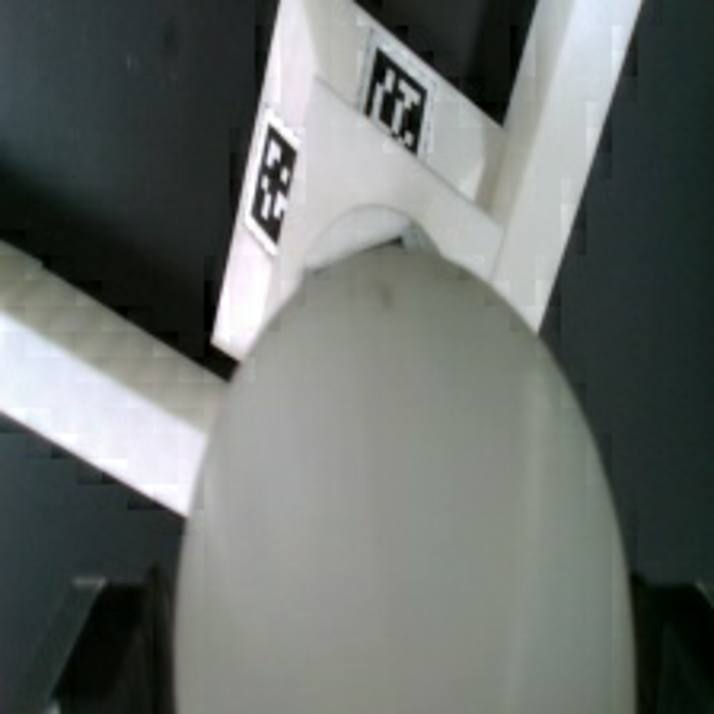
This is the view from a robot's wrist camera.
depth excess of the surface at (106, 192) over the surface at (46, 670):
12.1 cm.
depth reading for the surface at (667, 486):
23.4 cm.
depth at the surface at (336, 58):
17.0 cm.
the surface at (36, 304) → the surface at (667, 486) length:
26.7 cm.
